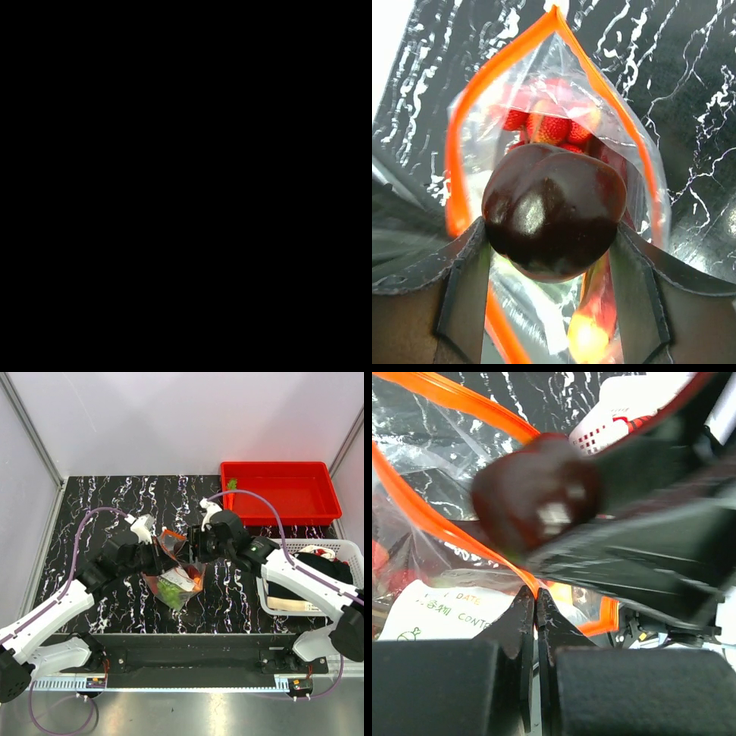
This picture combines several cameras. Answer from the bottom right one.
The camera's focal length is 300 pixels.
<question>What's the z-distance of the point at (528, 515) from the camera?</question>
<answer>13.0 cm from the camera.</answer>
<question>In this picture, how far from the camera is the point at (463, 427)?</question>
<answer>About 34.7 cm from the camera.</answer>
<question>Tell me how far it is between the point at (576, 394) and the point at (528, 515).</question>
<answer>Approximately 43.3 cm.</answer>
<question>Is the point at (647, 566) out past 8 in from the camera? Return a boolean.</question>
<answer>false</answer>
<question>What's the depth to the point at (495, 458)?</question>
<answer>Depth: 37.4 cm.</answer>
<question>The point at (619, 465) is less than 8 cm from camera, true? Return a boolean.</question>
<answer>false</answer>
